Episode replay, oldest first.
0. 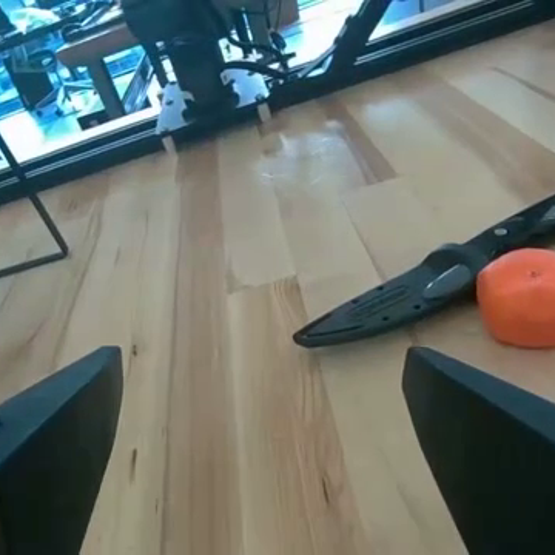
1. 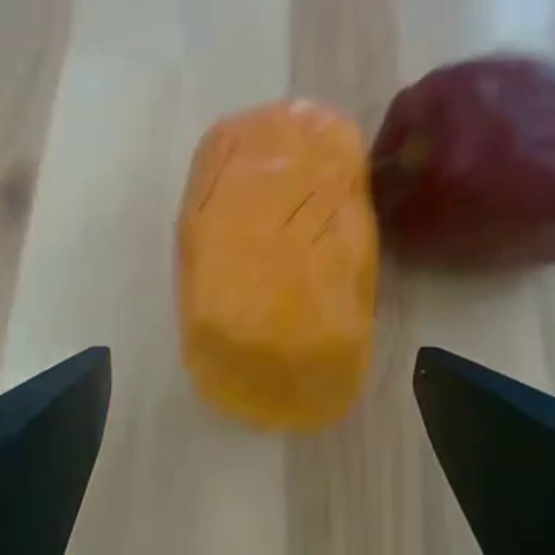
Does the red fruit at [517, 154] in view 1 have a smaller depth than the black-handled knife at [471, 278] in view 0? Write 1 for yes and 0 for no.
1
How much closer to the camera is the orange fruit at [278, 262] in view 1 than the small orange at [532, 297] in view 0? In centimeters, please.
7.6
